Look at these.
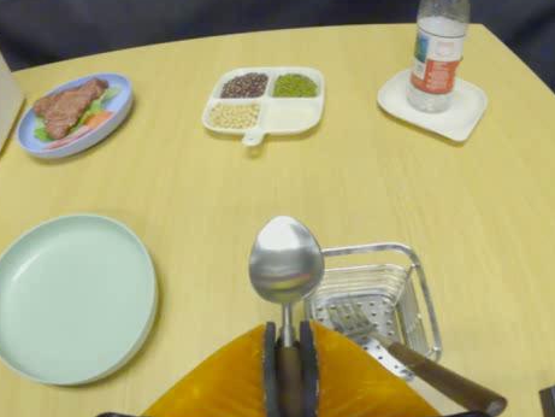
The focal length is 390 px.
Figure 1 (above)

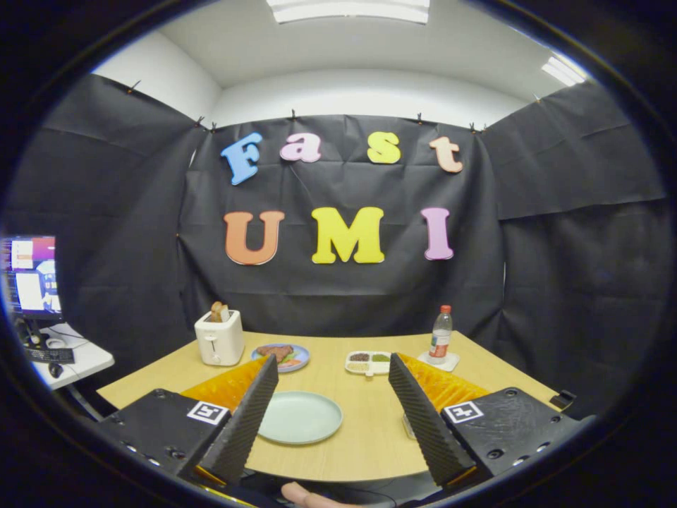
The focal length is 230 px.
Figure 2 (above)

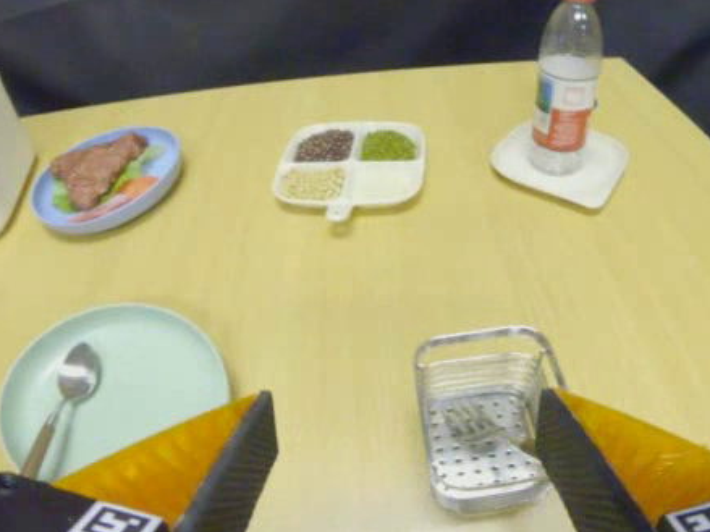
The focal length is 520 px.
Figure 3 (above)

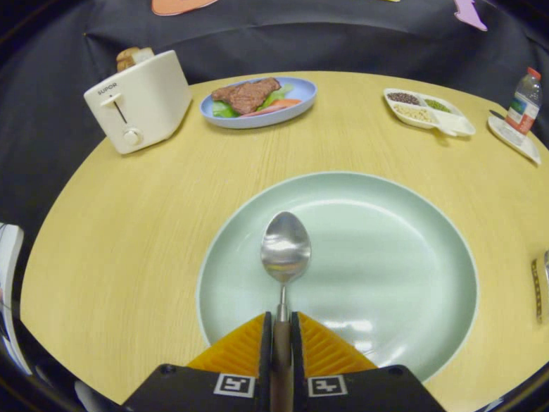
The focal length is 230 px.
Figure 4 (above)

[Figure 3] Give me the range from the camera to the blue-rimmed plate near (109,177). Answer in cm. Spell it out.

Fifty-eight centimetres.

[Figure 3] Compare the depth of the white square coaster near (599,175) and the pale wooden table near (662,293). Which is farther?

The white square coaster.

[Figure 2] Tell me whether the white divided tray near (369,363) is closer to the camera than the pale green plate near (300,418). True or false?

False.

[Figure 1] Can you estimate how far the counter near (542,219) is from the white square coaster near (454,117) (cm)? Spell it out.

Twenty centimetres.

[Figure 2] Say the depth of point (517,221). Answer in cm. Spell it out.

Eighty-seven centimetres.

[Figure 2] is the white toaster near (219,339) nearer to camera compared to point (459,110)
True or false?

True.

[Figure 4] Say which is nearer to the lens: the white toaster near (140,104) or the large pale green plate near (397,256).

The large pale green plate.

